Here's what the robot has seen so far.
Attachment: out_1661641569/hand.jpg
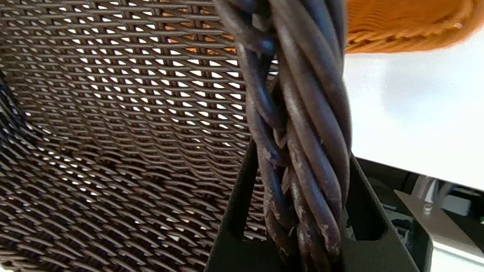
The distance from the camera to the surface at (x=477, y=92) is 305 mm.
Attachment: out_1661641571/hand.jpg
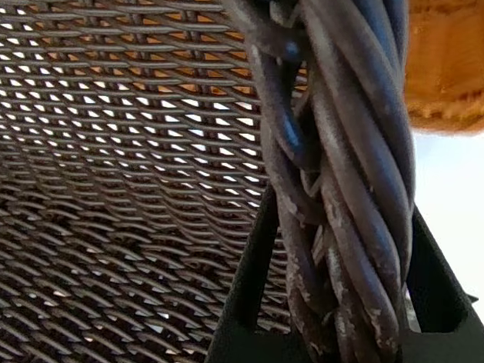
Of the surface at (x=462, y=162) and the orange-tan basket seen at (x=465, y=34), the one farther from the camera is the surface at (x=462, y=162).
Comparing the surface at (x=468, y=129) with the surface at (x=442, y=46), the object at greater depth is the surface at (x=442, y=46).
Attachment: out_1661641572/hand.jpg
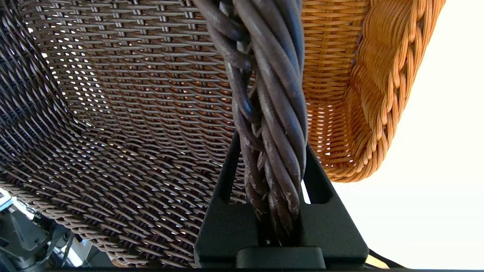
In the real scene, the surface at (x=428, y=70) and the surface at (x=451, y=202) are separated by 170 mm, point to point.
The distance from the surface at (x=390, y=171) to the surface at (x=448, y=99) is 106 mm.
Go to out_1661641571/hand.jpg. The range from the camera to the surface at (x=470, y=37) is 230 mm.
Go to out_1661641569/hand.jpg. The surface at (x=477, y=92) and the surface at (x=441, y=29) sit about 156 mm from each other.
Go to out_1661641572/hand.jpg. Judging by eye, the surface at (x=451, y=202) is 293 mm from the camera.
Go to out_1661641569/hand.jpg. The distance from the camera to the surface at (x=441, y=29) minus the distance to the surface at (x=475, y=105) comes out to -118 mm.
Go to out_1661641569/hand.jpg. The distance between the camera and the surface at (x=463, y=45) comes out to 297 mm.
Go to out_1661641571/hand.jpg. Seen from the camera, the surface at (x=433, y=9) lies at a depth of 257 mm.
